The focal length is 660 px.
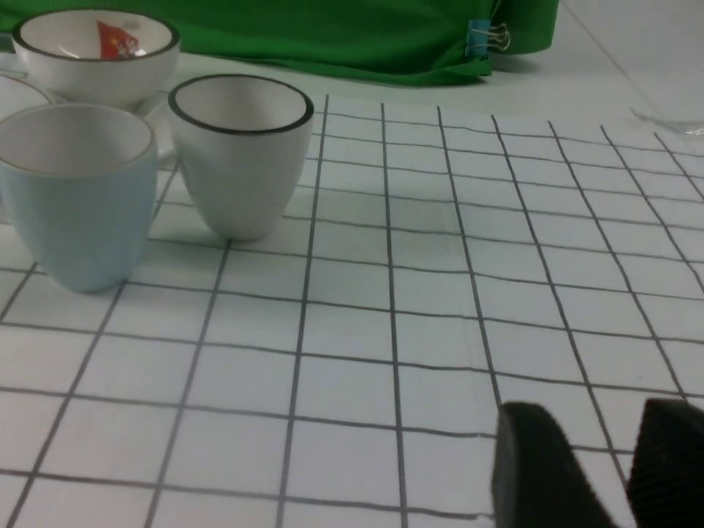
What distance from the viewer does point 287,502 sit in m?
0.261

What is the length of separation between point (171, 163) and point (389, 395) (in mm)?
240

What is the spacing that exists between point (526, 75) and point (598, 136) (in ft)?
0.444

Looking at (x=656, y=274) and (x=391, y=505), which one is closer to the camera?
(x=391, y=505)

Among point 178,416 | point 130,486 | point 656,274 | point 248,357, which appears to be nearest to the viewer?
point 130,486

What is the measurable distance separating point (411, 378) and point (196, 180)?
15.7cm

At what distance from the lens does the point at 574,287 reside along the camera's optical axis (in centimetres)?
39.8

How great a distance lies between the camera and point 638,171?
1.747 feet

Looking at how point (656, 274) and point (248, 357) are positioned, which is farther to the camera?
point (656, 274)

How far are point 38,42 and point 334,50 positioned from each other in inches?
9.90

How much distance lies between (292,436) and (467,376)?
3.73 inches

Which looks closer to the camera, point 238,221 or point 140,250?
point 140,250

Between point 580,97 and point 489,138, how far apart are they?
158mm

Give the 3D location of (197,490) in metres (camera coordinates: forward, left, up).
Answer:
(0.261, 0.061, -0.089)

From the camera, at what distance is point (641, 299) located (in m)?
0.395

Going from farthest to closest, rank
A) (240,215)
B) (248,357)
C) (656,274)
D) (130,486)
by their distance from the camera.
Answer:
1. (656,274)
2. (240,215)
3. (248,357)
4. (130,486)

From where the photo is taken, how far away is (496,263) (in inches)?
16.11

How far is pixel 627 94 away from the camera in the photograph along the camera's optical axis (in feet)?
2.207

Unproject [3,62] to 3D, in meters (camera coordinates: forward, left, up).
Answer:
(0.547, 0.283, 0.164)

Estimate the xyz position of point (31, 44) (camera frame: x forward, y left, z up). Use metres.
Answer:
(0.480, 0.228, 0.156)

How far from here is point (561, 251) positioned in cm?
42.8

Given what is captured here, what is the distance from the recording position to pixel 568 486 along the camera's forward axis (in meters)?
0.085

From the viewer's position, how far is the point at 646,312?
385 millimetres
